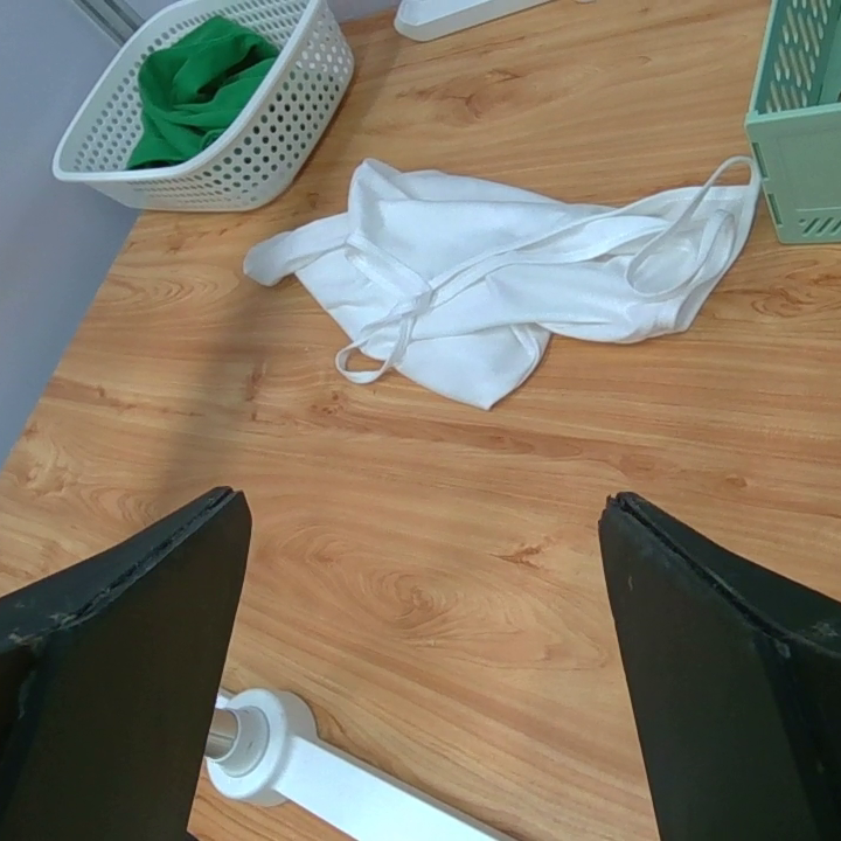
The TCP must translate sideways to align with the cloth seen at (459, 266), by 1in to the right.
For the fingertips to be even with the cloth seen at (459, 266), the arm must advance 11in.
